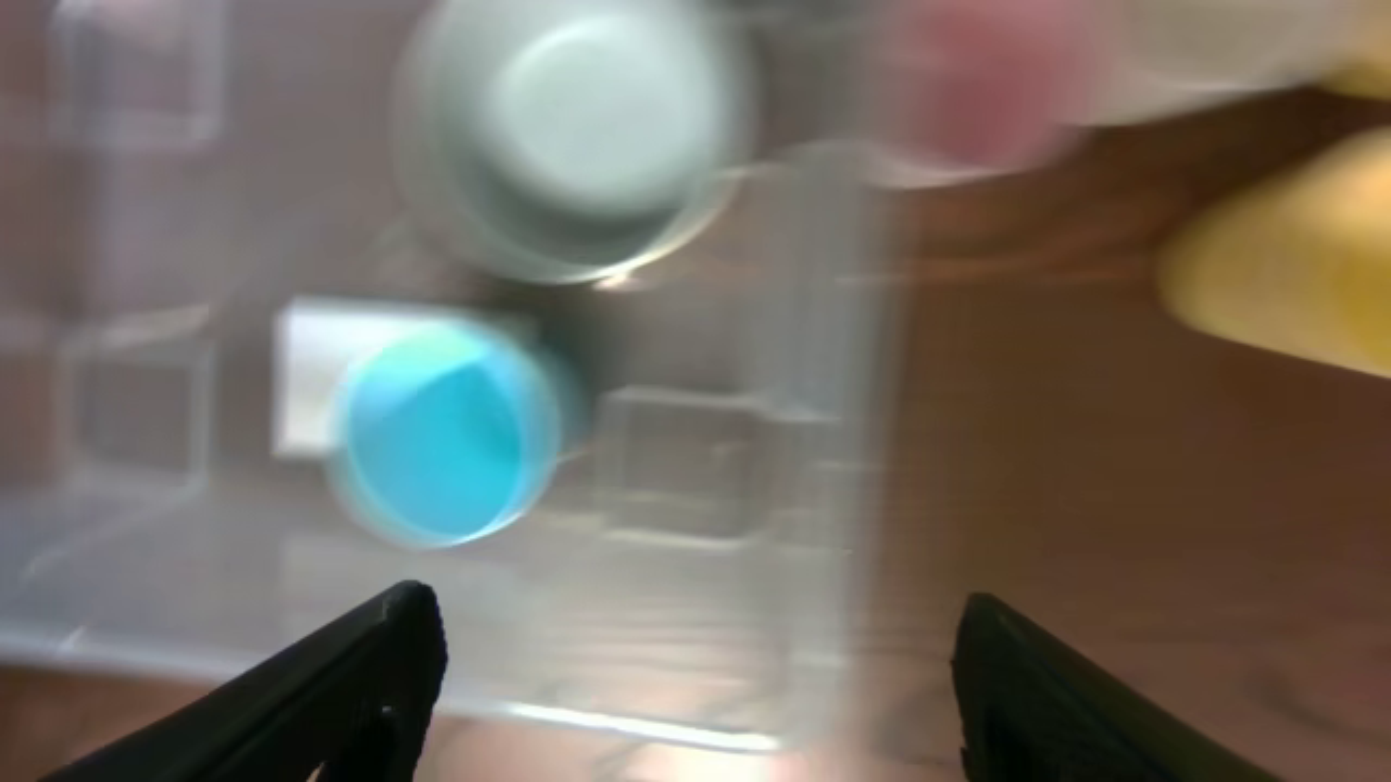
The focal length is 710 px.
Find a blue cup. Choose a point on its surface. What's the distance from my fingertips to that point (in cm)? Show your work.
Where the fingertips would meet: at (687, 647), depth ≈ 9.5 cm
Blue cup: at (442, 465), depth ≈ 27.9 cm
Forward = object depth − fingertip depth = 27.9 − 9.5 = 18.4 cm
Right of the fingertips ≈ -9.8 cm
Down from the fingertips ≈ -0.4 cm
Straight-line distance = √(forward² + right² + down²) = √(18.4² + (-9.8)² + (-0.4)²) = 20.9 cm
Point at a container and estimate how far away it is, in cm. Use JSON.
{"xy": [648, 609], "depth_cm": 33.9}
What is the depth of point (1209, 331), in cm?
30.2
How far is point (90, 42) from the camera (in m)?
0.332
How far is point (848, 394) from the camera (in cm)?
32.2
